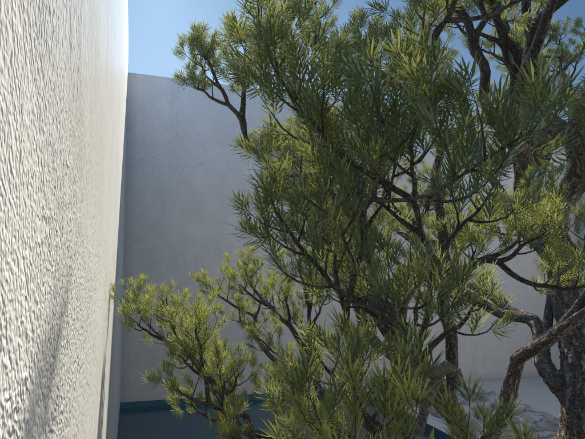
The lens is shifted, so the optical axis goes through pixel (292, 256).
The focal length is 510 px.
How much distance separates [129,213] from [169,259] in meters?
0.50

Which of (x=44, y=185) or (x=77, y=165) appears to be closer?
(x=44, y=185)

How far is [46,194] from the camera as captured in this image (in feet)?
1.35

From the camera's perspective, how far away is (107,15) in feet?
3.94

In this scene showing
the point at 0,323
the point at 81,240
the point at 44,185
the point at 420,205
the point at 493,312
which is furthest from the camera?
the point at 420,205

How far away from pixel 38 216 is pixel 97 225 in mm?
664

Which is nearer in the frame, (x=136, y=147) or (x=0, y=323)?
(x=0, y=323)

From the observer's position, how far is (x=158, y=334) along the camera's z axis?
164 centimetres

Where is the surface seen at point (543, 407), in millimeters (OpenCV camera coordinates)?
(2063, 1248, 4161)

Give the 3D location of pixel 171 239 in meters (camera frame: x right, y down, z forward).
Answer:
(-1.03, -0.15, 4.32)

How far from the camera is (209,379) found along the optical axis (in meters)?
1.54

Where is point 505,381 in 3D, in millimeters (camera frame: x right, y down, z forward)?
(729, 429, 1731)

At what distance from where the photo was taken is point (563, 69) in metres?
2.43

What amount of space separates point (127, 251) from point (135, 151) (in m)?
0.85

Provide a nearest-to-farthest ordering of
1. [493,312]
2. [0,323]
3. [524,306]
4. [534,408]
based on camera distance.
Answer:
[0,323] → [493,312] → [534,408] → [524,306]

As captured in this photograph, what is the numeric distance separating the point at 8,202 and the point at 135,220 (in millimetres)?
4125

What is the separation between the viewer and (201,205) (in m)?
4.41

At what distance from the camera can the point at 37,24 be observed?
0.36 m

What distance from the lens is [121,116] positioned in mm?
2689

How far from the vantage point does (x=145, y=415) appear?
3.98 metres

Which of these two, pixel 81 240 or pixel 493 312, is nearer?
pixel 81 240

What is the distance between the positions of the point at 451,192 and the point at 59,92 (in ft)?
1.30

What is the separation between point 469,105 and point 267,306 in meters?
1.37
